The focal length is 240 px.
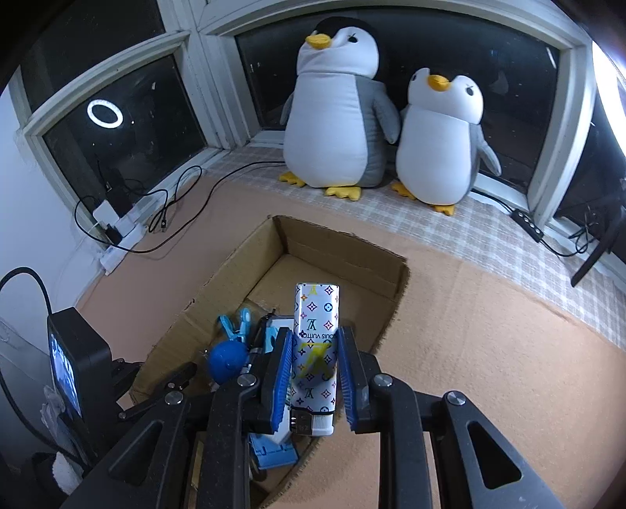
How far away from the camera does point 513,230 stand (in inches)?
11.13

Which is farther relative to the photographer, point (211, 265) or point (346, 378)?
point (211, 265)

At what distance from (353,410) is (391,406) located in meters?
0.01

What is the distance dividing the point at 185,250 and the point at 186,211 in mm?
118

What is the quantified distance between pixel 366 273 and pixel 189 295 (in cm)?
23.6

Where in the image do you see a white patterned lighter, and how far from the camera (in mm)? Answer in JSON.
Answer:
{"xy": [316, 313], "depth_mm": 118}

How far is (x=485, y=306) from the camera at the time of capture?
0.23m

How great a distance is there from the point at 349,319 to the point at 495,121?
386mm

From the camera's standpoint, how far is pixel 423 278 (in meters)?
0.26

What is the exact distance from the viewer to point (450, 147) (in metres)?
0.24

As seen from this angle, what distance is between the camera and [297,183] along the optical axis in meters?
0.41

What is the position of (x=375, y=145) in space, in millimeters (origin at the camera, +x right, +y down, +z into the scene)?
(91, -189, 317)

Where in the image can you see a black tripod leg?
(599,251)

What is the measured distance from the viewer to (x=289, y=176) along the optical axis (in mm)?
418

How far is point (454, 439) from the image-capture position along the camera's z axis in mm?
47

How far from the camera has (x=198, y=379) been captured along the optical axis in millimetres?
226

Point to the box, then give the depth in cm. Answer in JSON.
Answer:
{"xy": [344, 251], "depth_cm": 24.7}

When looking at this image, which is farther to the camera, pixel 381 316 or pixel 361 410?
pixel 381 316

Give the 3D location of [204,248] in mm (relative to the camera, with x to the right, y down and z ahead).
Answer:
(-174, -37, 352)

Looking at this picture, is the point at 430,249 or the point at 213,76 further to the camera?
the point at 213,76
